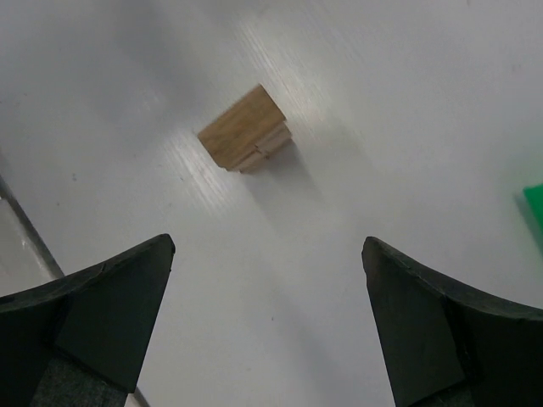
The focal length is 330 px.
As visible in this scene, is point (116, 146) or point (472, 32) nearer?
point (472, 32)

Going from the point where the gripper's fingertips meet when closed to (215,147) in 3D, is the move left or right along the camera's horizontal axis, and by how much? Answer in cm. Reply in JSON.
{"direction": "left", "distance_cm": 4.0}

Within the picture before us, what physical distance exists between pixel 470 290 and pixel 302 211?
0.285 meters

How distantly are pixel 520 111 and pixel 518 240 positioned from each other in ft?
0.435

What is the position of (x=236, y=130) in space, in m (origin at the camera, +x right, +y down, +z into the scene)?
(-0.030, -0.051, 0.238)

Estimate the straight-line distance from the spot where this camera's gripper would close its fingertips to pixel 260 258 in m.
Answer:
0.235

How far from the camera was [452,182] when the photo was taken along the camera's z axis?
1.143 ft

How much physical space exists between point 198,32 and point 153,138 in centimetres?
12.9

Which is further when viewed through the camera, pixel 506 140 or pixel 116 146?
pixel 116 146

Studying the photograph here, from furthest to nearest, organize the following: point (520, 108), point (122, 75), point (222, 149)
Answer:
point (122, 75) > point (520, 108) > point (222, 149)

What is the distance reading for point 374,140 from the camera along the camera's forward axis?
0.355 m

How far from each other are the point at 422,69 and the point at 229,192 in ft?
0.800

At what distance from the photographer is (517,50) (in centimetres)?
33.2

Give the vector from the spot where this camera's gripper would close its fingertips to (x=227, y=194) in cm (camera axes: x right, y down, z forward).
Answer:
(-5.2, -2.7, 23.0)

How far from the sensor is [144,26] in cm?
37.8

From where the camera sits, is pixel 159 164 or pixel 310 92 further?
pixel 159 164

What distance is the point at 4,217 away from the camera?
0.412 m

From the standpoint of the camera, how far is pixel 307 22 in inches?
14.01

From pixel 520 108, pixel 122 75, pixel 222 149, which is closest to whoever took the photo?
pixel 222 149

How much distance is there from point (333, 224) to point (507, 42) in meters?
0.254

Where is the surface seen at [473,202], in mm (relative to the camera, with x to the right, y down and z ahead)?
(204, 0, 347)

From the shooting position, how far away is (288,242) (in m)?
0.374

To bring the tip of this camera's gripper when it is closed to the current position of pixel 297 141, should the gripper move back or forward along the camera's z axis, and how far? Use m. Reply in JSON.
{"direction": "forward", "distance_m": 0.216}

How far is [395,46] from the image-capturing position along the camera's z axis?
346 mm

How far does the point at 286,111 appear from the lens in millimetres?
365

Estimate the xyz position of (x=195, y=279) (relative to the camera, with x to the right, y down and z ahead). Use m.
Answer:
(-0.097, 0.091, 0.391)

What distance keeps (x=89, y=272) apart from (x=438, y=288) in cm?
9.9
